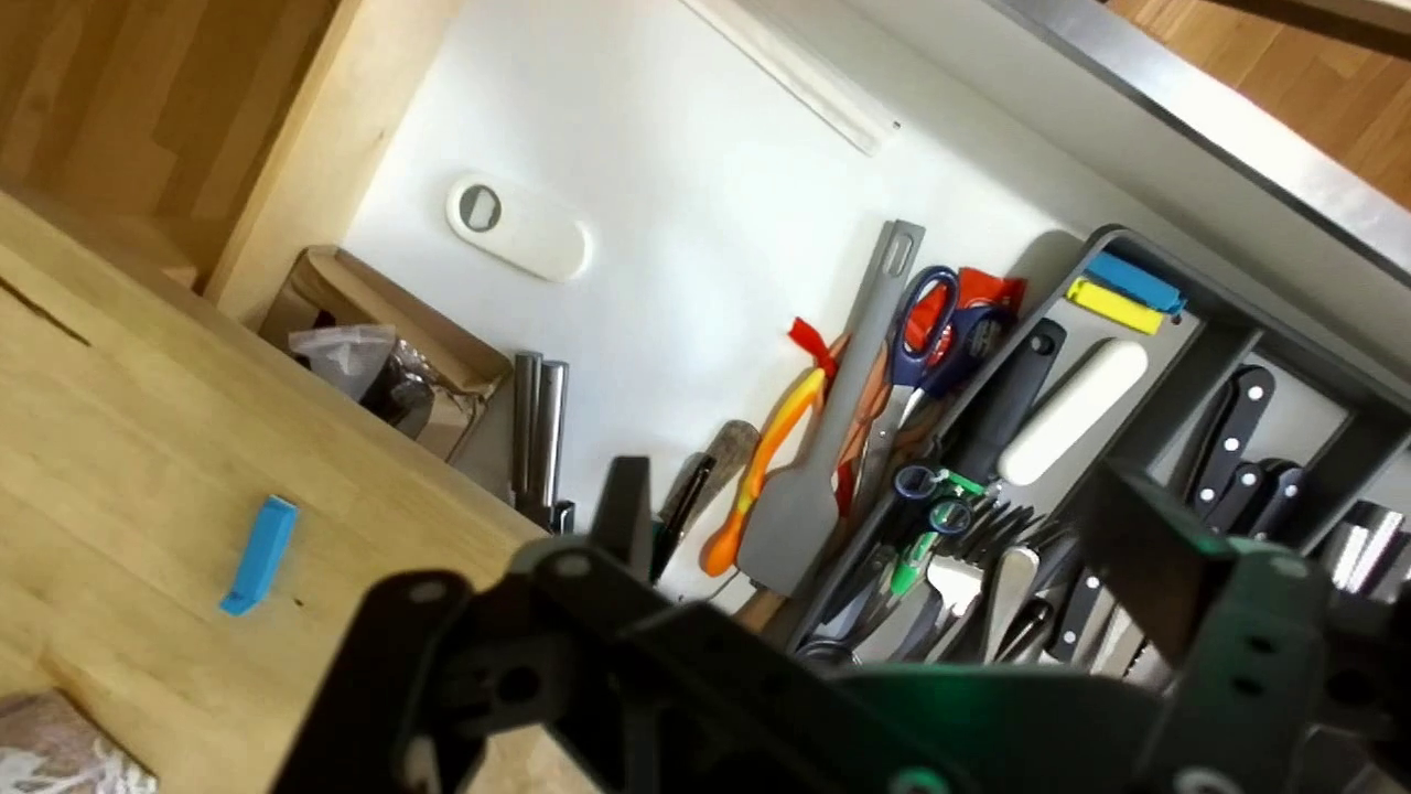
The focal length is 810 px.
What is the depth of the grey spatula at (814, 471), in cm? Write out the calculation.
Actual span ~ 22.5 cm
Edge pixels: (761, 585), (905, 280)
Span in pixels = sqrt((905 - 761)**2 + (585 - 280)**2) = 337 px
Distance = focal length * actual span / span in pixels = 810 * 22.5 / 337 = 54.1 cm
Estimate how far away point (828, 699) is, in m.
0.081
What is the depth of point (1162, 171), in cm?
41.5
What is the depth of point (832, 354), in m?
0.529
